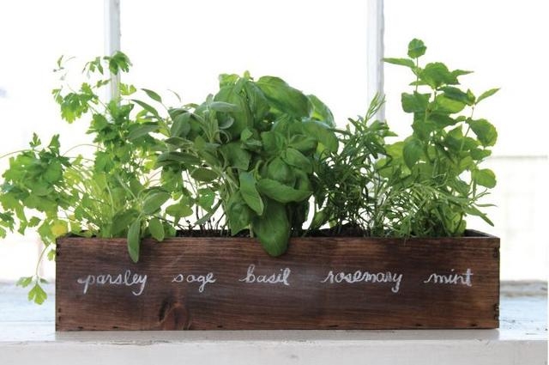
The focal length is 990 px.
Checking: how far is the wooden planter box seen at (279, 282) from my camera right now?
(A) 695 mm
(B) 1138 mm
B
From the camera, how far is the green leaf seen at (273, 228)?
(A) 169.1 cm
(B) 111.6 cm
B
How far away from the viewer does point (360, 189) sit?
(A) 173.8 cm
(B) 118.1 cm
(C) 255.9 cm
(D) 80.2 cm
B
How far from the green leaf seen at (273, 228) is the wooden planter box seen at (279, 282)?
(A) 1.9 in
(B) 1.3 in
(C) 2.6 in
C
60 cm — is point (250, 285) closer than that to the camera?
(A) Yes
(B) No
B
